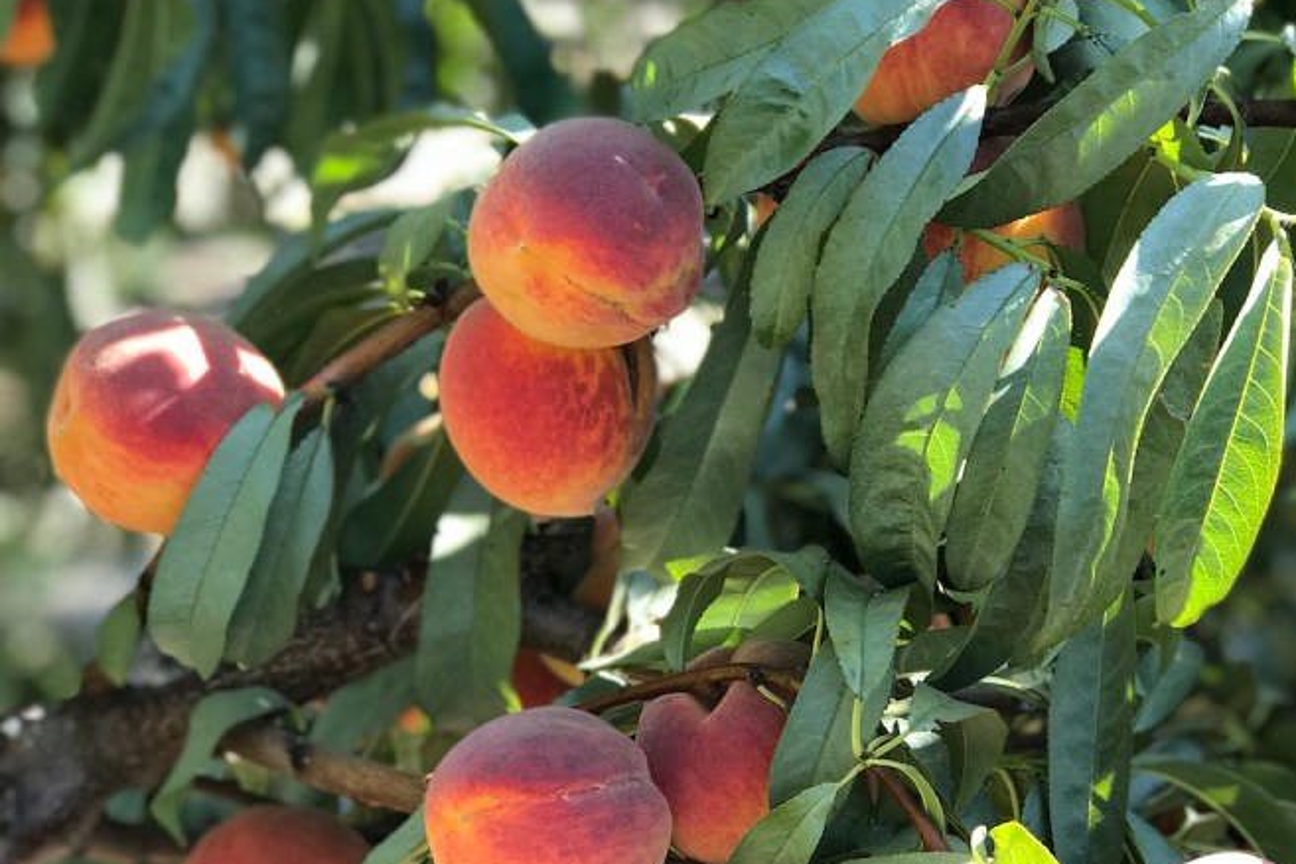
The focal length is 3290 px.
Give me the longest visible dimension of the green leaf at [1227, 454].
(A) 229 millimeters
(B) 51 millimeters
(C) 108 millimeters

C

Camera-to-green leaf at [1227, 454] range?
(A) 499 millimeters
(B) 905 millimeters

B

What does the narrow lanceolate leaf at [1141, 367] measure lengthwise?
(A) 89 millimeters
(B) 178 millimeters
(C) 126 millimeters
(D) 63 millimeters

C

